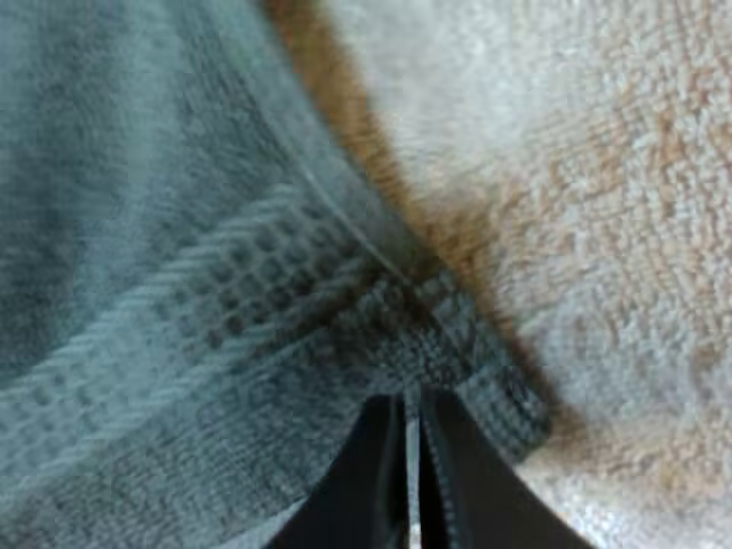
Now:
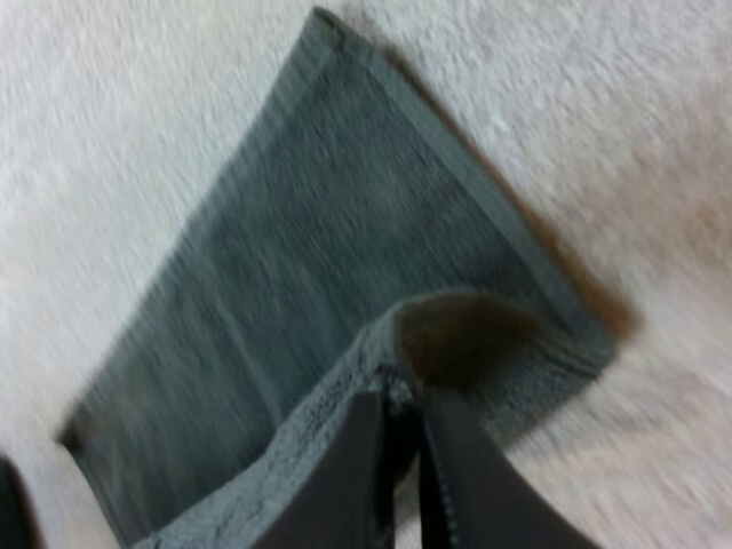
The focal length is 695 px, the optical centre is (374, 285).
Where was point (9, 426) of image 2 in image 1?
out of view
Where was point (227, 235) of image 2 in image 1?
out of view
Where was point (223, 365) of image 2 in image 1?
out of view
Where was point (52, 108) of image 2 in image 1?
out of view
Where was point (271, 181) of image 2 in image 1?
out of view
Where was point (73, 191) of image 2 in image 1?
out of view
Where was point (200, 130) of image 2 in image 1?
out of view
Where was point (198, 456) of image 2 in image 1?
out of view
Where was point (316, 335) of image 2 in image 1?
out of view
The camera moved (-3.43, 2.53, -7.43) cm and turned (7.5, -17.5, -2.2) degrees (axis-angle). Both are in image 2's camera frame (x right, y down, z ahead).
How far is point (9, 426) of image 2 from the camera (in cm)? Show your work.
Match in image 1: out of view, so can't triangulate
Estimated depth ~ 44.3 cm
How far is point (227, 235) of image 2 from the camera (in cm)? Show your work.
Match in image 1: out of view, so can't triangulate
Estimated depth ~ 31.4 cm
